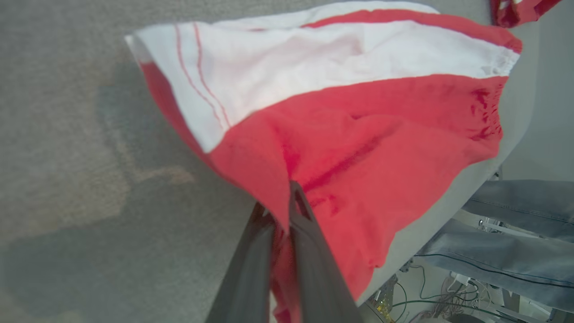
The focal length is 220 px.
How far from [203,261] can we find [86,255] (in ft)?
0.190

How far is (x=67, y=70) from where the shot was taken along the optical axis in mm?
88

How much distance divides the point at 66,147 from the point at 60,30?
1.94 inches

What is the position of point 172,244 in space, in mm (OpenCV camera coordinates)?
(-64, 41, 123)

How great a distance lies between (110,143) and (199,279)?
92mm

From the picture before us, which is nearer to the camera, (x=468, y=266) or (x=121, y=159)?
(x=121, y=159)

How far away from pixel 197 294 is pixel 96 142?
0.105 metres

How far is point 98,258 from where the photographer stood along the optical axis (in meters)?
0.105

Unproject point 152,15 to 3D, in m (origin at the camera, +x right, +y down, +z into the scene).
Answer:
(-0.064, -0.075, 0.101)

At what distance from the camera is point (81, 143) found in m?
0.095

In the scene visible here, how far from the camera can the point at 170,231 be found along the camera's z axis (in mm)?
121

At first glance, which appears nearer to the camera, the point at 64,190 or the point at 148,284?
the point at 64,190

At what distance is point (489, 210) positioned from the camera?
735 mm

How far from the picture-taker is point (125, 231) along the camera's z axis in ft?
0.358

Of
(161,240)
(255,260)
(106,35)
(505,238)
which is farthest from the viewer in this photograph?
(505,238)

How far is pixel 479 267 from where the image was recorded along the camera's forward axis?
57.1 centimetres

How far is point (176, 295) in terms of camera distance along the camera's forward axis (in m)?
0.130

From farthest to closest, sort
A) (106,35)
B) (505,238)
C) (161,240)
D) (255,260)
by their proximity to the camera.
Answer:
(505,238)
(161,240)
(106,35)
(255,260)

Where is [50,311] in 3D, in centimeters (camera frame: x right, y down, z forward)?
(-11.3, 6.7, 9.7)

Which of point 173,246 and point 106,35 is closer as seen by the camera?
point 106,35

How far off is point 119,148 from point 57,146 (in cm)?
2.3

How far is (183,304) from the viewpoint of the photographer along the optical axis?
0.134 meters

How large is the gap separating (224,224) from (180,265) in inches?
1.34
